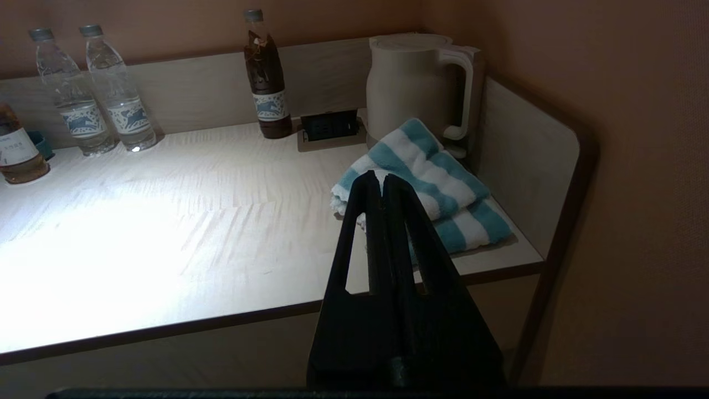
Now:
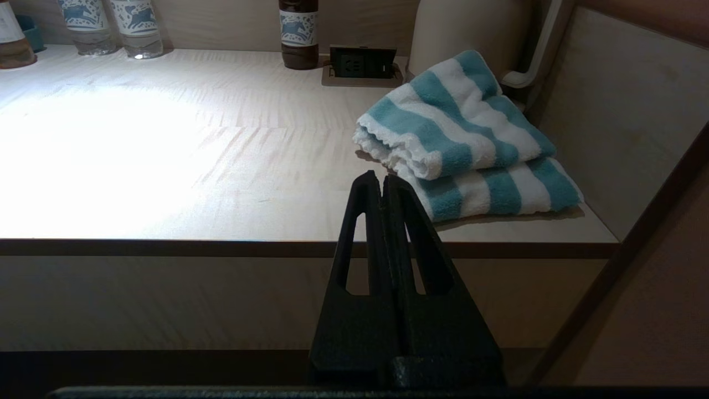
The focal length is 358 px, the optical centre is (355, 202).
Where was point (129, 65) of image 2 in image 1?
[131, 159]
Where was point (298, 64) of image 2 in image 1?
[275, 133]
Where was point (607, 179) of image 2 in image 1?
[529, 211]
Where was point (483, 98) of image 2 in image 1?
[427, 158]
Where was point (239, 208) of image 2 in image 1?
[249, 282]
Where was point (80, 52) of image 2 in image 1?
[84, 153]
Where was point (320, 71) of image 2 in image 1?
[295, 136]
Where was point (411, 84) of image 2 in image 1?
[369, 155]
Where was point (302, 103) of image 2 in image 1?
[285, 174]
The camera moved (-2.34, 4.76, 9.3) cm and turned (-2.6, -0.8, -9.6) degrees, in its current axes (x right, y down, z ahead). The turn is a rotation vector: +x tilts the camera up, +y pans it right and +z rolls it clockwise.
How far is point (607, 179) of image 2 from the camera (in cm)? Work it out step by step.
Same point in image 1: (529, 211)
Lens distortion: small
With the camera's turn undone = (529, 211) rotated by (2.6, 0.8, 9.6) degrees = (532, 224)
Disparity in x = 532 - 607 = -75 px
Pixels from centre = 532 - 355 = 177 px
Depth = (focal length * move right - pixels from centre * move ahead) / disparity = (358 * (-2.34) - 177 * 9.3) / (-75) = (-837.72 - 1646.1) / (-75) = -2483.82 / (-75) = 33.1 cm
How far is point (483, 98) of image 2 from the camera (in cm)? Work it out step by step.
Same point in image 1: (427, 158)
Lens distortion: small
With the camera's turn undone = (427, 158) rotated by (2.6, 0.8, 9.6) degrees = (440, 155)
Disparity in y = 155 - 98 = 57 px
Pixels from centre = 155 - 202 = -47 px
Depth = (focal length * move down - pixels from centre * move ahead) / disparity = (358 * 4.76 - (-47) * 9.3) / 57 = (1704.08 - (-437.1)) / 57 = 2141.18 / 57 = 37.6 cm
